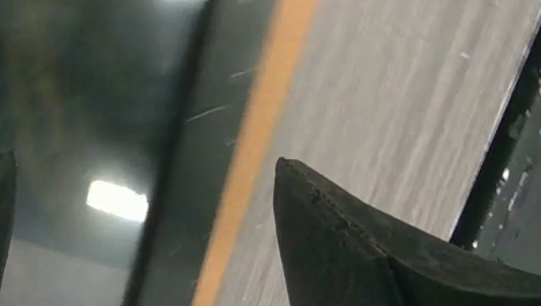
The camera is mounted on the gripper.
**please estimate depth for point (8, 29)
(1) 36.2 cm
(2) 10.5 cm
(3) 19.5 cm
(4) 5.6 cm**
3

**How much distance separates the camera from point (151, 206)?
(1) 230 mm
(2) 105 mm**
1

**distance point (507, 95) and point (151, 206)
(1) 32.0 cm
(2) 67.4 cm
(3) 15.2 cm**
3

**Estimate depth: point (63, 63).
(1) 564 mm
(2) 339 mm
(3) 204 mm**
3

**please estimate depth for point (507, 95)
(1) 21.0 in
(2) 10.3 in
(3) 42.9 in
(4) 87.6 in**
2

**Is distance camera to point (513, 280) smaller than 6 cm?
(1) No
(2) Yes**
1

